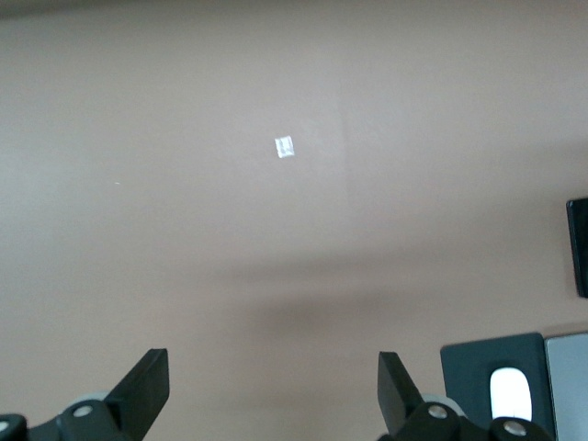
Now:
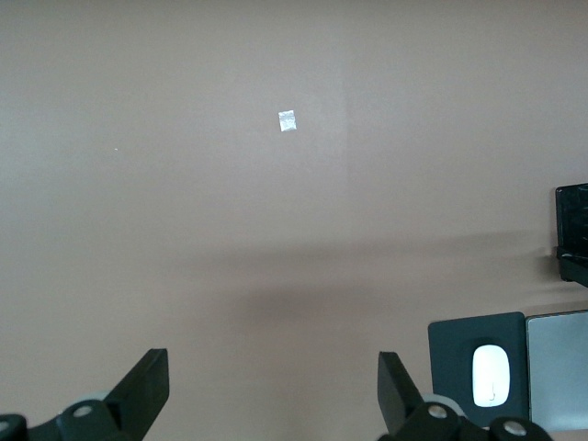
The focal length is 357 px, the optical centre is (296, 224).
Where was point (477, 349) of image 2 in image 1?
[494, 372]
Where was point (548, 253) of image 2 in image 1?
[565, 270]
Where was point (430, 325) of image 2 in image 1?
[442, 348]
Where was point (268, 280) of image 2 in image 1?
[273, 308]
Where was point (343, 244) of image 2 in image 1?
[347, 269]
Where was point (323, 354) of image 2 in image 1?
[332, 381]
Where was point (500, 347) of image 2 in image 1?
[518, 370]
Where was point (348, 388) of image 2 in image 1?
[360, 416]
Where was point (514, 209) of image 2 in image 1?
[524, 226]
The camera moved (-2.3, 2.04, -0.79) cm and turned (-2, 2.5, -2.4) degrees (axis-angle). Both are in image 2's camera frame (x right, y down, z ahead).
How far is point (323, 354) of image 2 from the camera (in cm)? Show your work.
Same point in image 1: (332, 381)
Lens distortion: small
Without the rotation = (332, 381) rotated by (2, -2.5, 2.4) degrees = (310, 367)
Shift in x = 310 − 323 = -13 px
Pixels from centre = 310 − 296 = 14 px
Depth = (focal length × move right − pixels from centre × move ahead) / shift = (357 × (-2.3) − 14 × (-0.79)) / (-13) = (-821.1 − (-11.06)) / (-13) = -810.04 / (-13) = 62.3 cm
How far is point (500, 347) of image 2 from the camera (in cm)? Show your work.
Same point in image 1: (518, 370)
Lens distortion: small
Without the rotation = (518, 370) rotated by (2, -2.5, 2.4) degrees = (488, 361)
Shift in y = 361 − 347 = 14 px
Pixels from centre = 361 − 224 = 137 px
Depth = (focal length × move down − pixels from centre × move ahead) / shift = (357 × 2.04 − 137 × (-0.79)) / 14 = (728.28 − (-108.23)) / 14 = 836.51 / 14 = 59.8 cm
